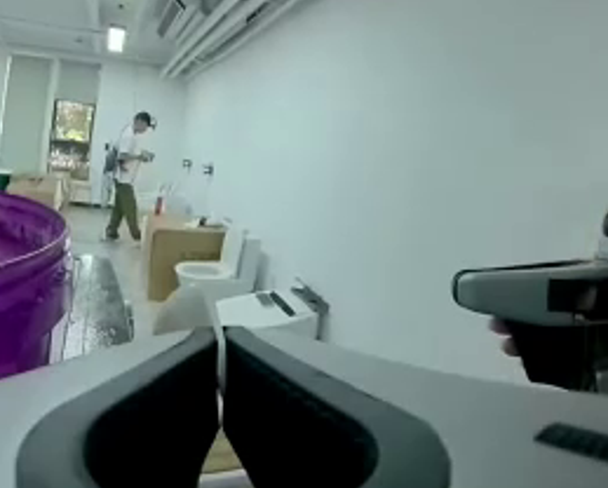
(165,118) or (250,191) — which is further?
(165,118)

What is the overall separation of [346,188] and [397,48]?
0.80m

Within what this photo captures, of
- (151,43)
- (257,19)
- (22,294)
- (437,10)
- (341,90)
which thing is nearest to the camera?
(22,294)

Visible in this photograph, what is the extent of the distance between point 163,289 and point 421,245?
6.703 feet

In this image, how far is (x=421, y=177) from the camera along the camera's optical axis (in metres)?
1.59

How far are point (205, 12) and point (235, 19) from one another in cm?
41.3

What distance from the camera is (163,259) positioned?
270.7 cm

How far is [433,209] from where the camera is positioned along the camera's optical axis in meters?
1.55

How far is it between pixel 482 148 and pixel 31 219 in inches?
58.17

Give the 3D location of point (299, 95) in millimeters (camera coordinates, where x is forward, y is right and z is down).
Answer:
(2372, -2, -1039)

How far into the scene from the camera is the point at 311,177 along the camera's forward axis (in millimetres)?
2286

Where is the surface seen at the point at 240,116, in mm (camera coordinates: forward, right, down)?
(3230, -584, -1226)

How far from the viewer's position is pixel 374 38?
1.73 metres

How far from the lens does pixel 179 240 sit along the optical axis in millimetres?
2728

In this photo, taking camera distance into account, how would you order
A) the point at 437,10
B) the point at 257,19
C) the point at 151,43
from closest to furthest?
the point at 437,10 < the point at 257,19 < the point at 151,43

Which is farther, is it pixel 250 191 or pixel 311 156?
pixel 250 191

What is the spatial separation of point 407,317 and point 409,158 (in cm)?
71.7

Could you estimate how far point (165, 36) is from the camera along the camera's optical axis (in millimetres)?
3345

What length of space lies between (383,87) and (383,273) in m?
0.92

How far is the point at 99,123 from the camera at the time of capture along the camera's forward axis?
3.55 meters

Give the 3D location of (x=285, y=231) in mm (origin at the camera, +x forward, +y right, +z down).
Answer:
(2551, -129, -88)

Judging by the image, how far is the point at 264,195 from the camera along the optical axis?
283.9cm

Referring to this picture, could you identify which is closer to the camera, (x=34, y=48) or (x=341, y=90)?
(x=341, y=90)
